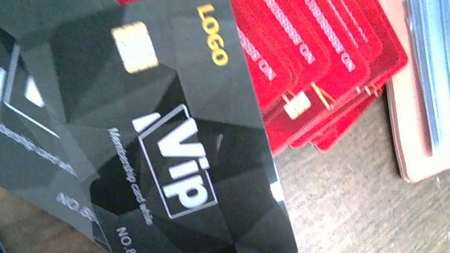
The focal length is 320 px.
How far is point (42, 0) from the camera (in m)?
0.076
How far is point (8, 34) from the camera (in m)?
0.076
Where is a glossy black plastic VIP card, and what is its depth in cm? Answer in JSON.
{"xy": [147, 88], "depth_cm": 8.4}
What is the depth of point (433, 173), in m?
0.130
